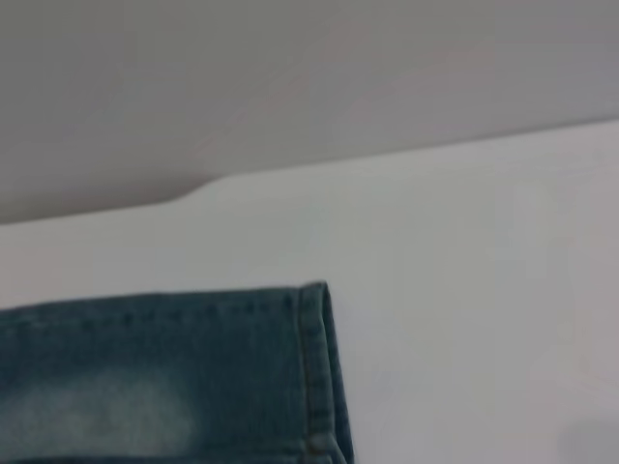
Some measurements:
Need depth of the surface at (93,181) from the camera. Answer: Approximately 53.5cm.
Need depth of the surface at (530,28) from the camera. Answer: Approximately 40.6cm.
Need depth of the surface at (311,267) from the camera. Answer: Approximately 43.7cm.
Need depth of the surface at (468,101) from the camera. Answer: Approximately 46.1cm.
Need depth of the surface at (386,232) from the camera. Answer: Approximately 44.8cm.
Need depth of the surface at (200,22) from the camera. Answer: Approximately 41.4cm.
